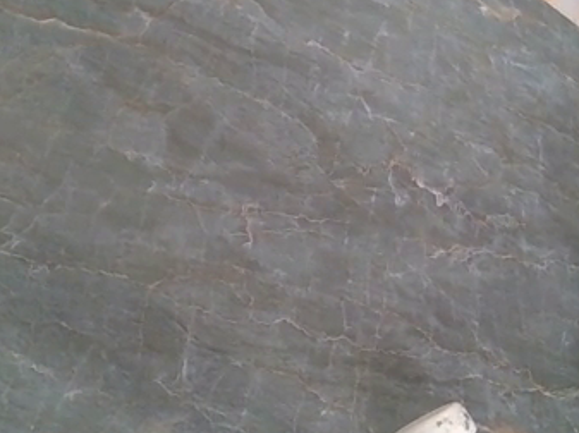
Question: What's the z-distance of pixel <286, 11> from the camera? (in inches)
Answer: The camera is 14.8 in from pixel <286, 11>.

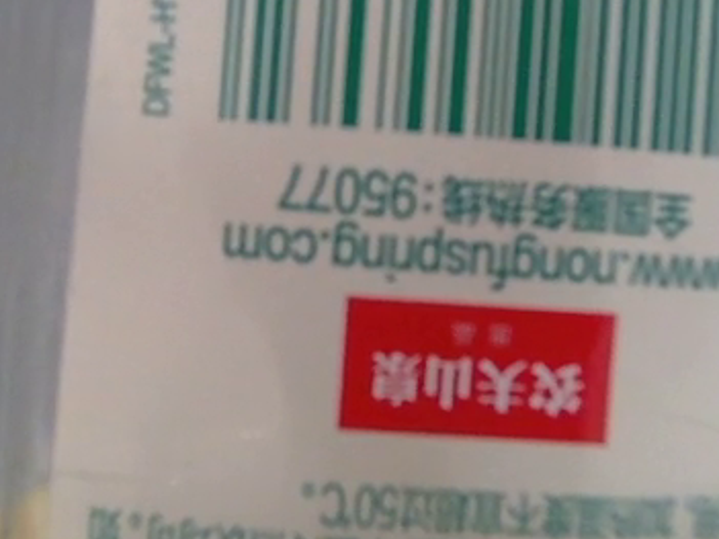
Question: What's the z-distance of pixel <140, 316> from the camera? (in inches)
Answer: The camera is 2.0 in from pixel <140, 316>.

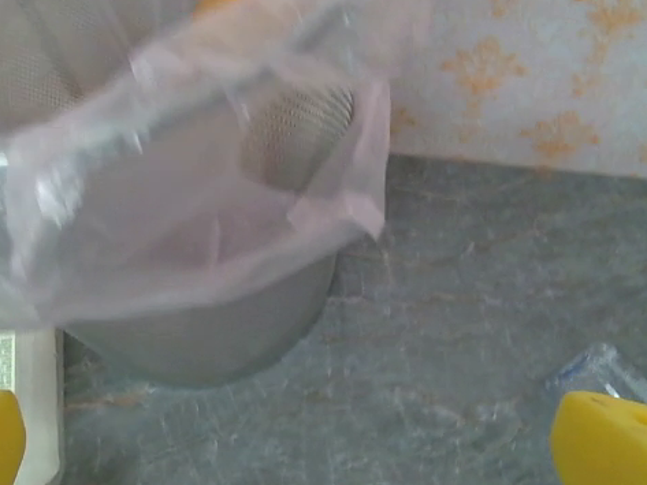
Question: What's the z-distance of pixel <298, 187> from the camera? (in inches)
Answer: The camera is 8.0 in from pixel <298, 187>.

